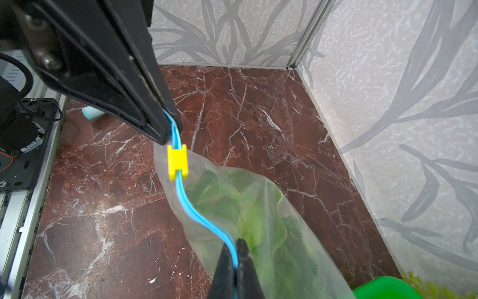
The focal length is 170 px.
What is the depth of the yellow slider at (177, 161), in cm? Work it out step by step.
Real span ≈ 1.0 cm
Edges: (168, 162), (187, 161)
Span in the image = sqrt((187 - 168)^2 + (162 - 161)^2) = 19 px
Distance from the camera = focal length * real span / span in the image = 170 * 1.0 / 19 = 8.9 cm
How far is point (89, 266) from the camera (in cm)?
27.9
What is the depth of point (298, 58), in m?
0.674
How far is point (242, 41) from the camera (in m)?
0.594
